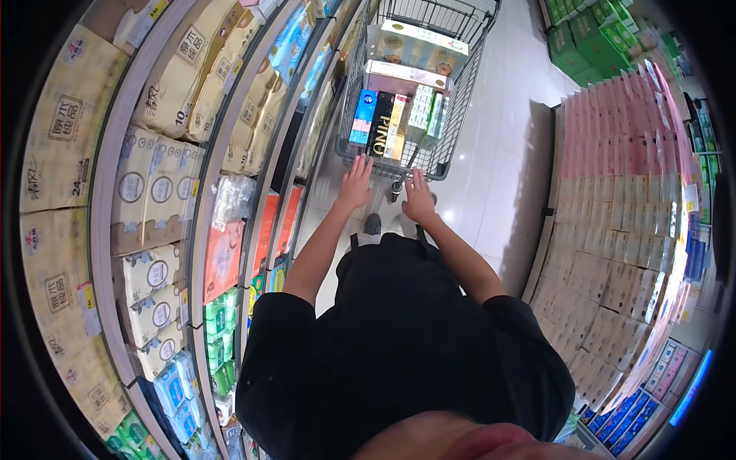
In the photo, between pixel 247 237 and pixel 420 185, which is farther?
pixel 247 237

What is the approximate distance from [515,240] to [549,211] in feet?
1.163

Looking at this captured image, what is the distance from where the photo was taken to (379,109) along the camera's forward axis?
0.903 meters

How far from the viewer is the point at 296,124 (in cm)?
95.7

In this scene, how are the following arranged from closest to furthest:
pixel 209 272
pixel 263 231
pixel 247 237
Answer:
pixel 209 272
pixel 247 237
pixel 263 231

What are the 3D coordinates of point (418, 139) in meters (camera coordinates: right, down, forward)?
(0.194, -0.354, 0.898)

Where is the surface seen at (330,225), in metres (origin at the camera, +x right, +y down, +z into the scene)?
(-0.091, -0.004, 0.532)

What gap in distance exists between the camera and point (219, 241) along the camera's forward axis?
2.015 feet

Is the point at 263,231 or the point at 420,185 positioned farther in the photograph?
the point at 263,231

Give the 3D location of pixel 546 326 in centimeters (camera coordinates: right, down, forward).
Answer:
(113.5, 64.0, 111.0)

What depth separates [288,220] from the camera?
1.174m

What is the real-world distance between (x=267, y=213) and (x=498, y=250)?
4.889ft

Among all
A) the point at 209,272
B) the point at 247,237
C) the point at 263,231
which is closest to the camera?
the point at 209,272

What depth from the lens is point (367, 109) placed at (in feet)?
2.927

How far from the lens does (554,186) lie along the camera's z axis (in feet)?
4.344

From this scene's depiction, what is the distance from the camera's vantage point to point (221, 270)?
25.82 inches

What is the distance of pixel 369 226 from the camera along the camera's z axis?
55.73 inches

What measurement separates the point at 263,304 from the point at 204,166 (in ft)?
1.111

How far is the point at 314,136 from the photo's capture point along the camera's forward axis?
1141 mm

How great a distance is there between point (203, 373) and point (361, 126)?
105.8 cm

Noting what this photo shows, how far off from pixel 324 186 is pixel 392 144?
0.643 m

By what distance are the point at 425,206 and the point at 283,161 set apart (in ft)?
2.251
